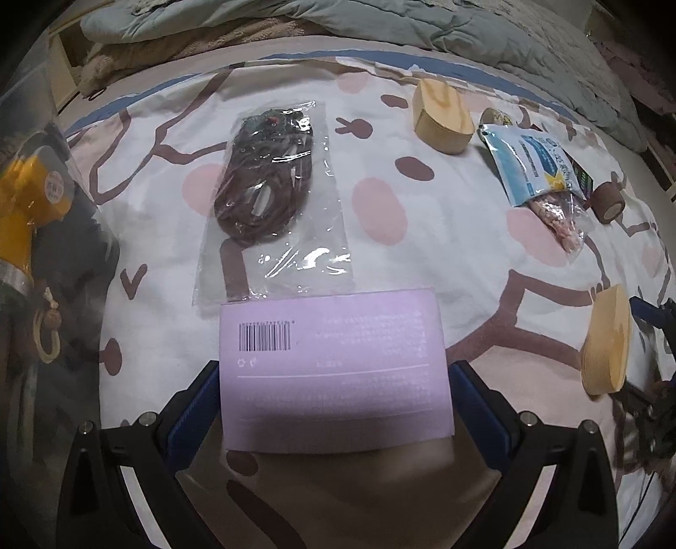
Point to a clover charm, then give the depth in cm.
not in the image

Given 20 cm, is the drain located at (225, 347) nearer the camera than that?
not in view

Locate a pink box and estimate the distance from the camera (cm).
(336, 372), 10.0 cm

